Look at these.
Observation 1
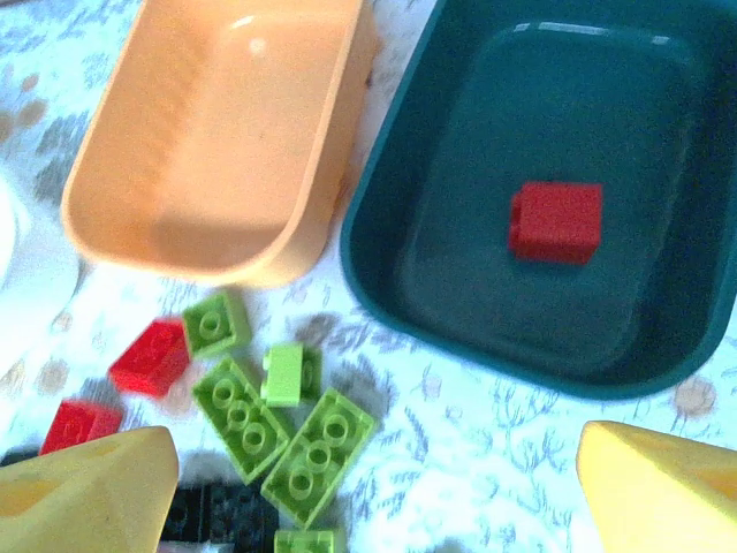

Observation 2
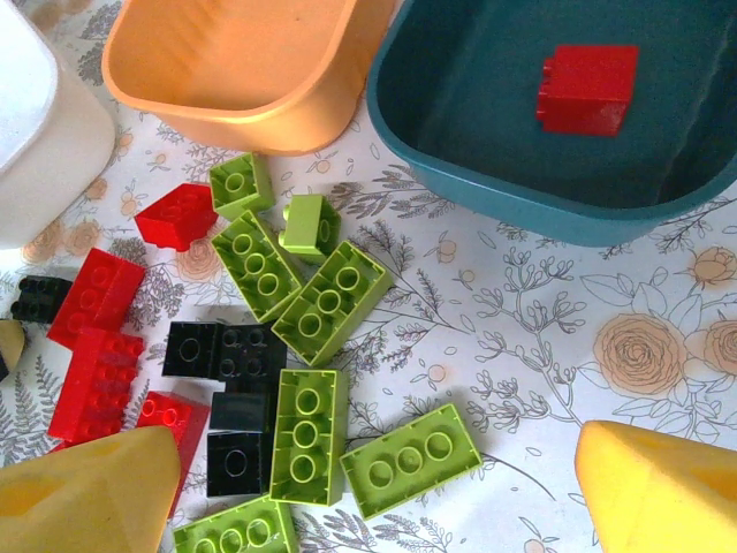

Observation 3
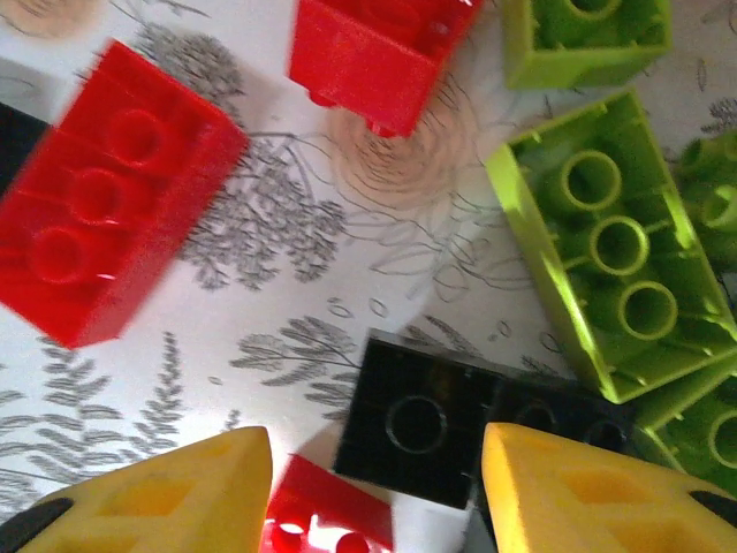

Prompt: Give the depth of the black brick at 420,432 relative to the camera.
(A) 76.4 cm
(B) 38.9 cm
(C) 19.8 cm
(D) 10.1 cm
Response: (D) 10.1 cm

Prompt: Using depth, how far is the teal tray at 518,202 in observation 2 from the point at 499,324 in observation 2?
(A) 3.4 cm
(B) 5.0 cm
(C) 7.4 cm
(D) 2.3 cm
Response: (C) 7.4 cm

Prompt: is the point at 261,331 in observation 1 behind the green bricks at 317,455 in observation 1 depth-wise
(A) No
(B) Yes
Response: (B) Yes

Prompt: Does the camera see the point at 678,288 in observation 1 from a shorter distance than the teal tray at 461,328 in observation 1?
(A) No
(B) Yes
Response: (B) Yes

